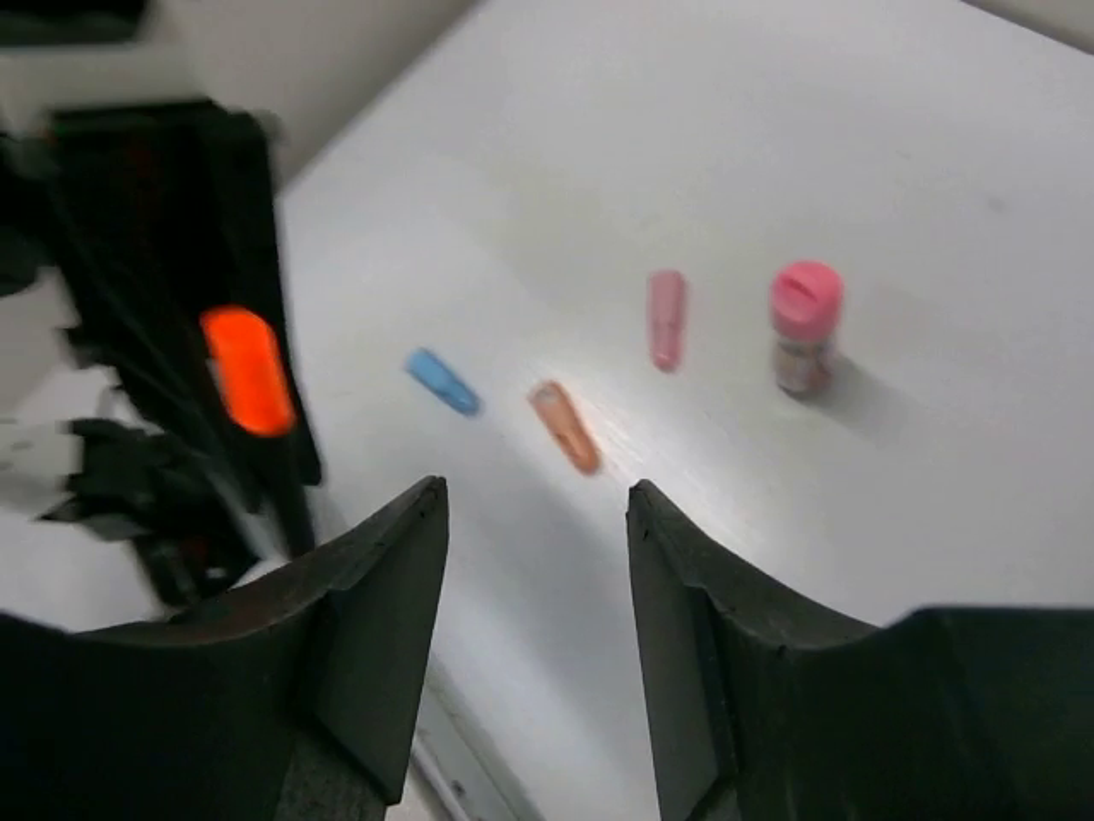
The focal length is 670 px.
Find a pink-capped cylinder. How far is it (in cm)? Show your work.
Location: (807, 289)
Edge pixels: (775, 329), (835, 329)
Size in the image = 835 − 775 = 60 px
Real size ≈ 3.5 cm
Distance = focal length × real size ÷ size in the image = 670 × 3.5 ÷ 60 = 39.1 cm
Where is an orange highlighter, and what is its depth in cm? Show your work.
Location: (556, 411)
Edge pixels: (540, 384), (594, 473)
Size in the image = √((594 − 540)² + (473 − 384)²) = 104 px
Real size ≈ 8.8 cm
Distance = focal length × real size ÷ size in the image = 670 × 8.8 ÷ 104 = 56.7 cm
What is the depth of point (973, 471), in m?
0.448
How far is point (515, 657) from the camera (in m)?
0.506
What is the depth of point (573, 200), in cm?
62.8
